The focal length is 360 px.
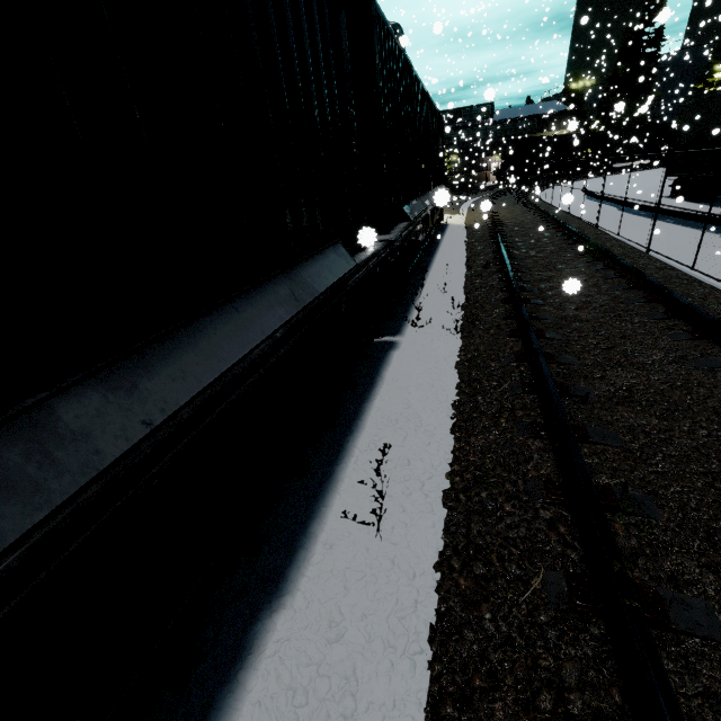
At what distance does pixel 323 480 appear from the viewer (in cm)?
290

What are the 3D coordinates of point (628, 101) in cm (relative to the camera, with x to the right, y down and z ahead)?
(3734, -3608, 5031)

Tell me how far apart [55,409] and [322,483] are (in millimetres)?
2059

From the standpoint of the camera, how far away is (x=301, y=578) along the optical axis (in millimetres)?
2221

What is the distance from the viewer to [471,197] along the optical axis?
30.3m

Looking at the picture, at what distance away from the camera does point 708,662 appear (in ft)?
5.53

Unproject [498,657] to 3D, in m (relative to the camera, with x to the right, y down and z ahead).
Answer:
(0.70, 1.50, 1.82)

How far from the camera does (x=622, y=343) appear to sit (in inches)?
180

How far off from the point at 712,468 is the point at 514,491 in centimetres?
149

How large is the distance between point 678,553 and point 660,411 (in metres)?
1.60

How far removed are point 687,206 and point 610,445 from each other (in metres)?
16.0

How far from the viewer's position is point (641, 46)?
46969 mm

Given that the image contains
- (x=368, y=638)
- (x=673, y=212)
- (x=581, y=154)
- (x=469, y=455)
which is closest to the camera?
(x=368, y=638)

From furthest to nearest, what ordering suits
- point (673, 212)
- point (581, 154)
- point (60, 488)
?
point (581, 154) > point (673, 212) > point (60, 488)

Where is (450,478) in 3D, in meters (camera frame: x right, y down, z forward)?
(0.74, 0.97, 2.97)

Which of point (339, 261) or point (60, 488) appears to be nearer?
point (60, 488)

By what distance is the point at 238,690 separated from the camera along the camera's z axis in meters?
1.75

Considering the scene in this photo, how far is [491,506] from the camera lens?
8.61 feet

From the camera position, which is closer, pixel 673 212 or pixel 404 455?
pixel 404 455

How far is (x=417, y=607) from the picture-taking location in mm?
2104

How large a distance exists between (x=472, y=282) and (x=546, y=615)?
684 centimetres

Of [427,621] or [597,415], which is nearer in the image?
[427,621]

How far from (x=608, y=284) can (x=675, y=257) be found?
4.38 meters
